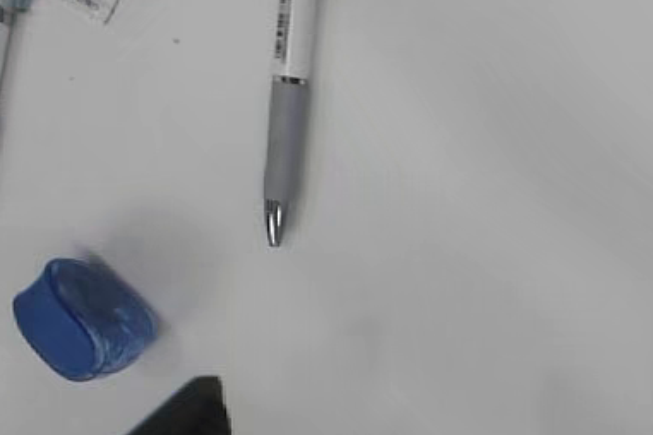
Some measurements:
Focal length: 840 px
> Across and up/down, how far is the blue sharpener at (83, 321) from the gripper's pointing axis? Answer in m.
Left: 0.107 m, then down: 0.061 m.
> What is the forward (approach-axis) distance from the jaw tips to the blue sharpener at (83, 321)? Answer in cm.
Approximately 12.5 cm.
